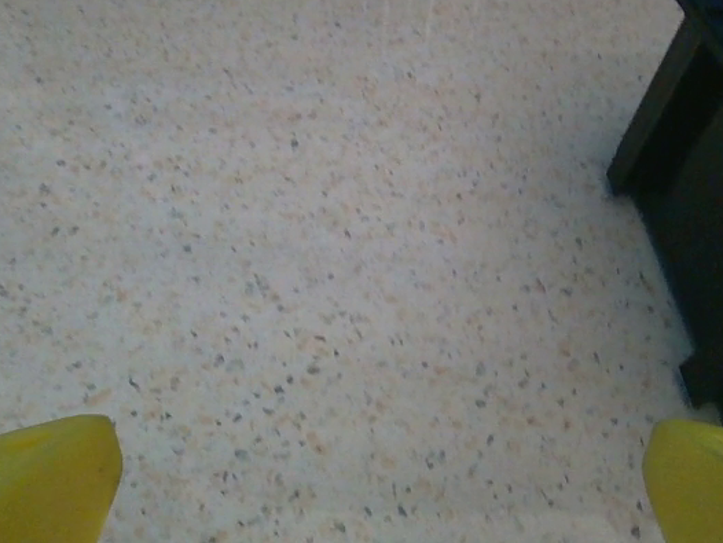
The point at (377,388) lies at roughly 169 mm from the camera.
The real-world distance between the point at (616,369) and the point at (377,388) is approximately 79 mm.
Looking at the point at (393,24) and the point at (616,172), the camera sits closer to the point at (616,172).
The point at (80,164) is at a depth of 227 mm.
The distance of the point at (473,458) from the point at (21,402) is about 137 mm.
